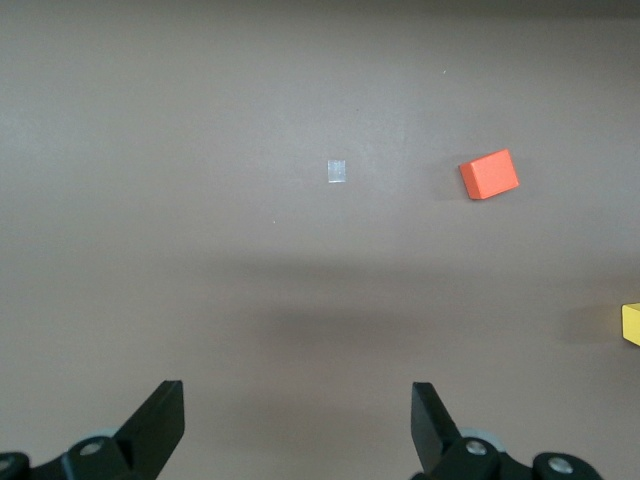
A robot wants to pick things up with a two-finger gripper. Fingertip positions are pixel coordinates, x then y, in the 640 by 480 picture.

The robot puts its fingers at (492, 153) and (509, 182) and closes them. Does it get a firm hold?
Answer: No

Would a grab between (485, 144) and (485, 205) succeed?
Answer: Yes

